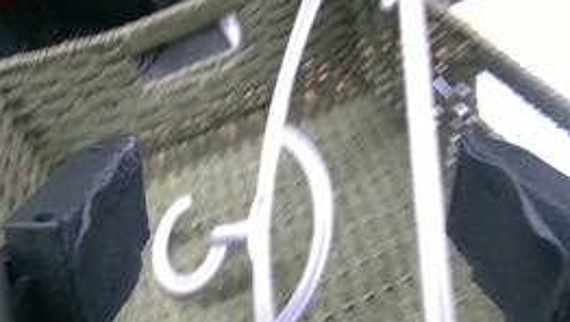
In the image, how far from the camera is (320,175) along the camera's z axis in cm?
33.7

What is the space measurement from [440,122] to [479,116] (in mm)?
38

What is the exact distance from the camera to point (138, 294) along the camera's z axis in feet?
0.97

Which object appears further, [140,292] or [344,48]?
[344,48]

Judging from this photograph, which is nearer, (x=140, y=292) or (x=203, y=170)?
(x=140, y=292)

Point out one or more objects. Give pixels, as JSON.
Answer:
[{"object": "white wire coat hanger", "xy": [283, 196]}]

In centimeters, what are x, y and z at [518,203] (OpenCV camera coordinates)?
(4.1, 0.7, 8.3)

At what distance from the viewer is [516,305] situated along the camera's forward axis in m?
0.09

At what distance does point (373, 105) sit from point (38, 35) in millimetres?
1524

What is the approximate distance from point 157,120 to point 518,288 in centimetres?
31.4

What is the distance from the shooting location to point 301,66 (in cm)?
38.3

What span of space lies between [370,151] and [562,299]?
27.7 centimetres

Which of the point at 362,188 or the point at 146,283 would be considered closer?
the point at 146,283

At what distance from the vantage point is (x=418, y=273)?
28.0 cm

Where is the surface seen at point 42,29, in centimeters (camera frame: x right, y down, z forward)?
(-81.8, -44.3, 158.1)

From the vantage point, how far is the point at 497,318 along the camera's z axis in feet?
0.83

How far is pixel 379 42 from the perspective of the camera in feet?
1.12

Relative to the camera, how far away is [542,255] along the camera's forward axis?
78 millimetres
